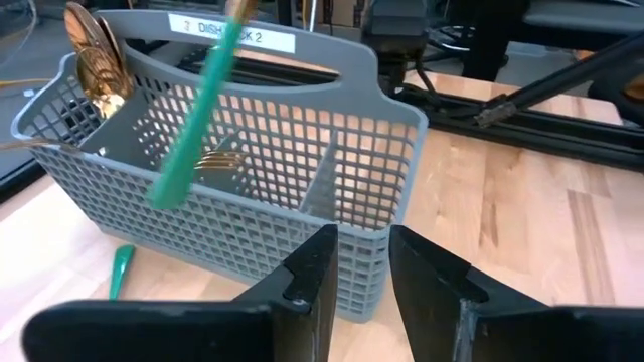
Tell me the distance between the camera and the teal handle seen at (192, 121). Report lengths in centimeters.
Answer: Roughly 16.6 cm from the viewpoint.
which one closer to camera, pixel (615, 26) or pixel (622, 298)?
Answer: Pixel (622, 298) is nearer.
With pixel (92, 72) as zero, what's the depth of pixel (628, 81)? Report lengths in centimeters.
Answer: Approximately 71.4 cm.
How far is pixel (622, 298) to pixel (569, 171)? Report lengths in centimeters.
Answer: 16.7 cm
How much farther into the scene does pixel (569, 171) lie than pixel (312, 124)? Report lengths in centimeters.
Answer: It's 14.4 cm deeper.
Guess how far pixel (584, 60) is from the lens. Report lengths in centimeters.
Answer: It's roughly 34.5 cm from the lens.
